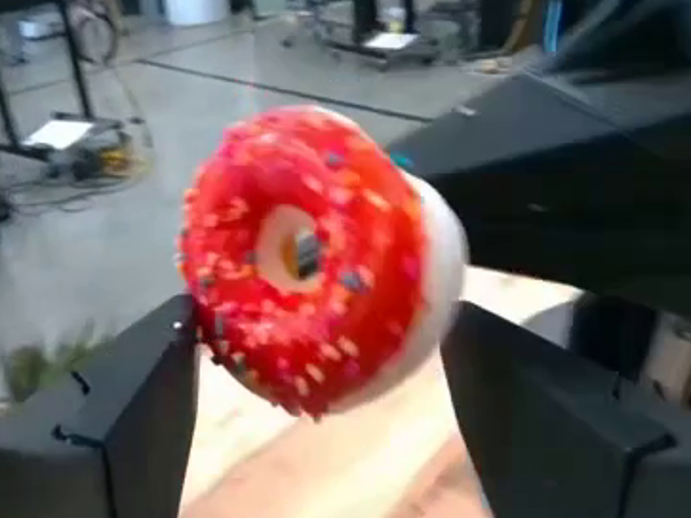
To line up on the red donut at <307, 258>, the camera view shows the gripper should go up.
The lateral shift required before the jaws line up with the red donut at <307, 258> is 0.2 inches to the left.
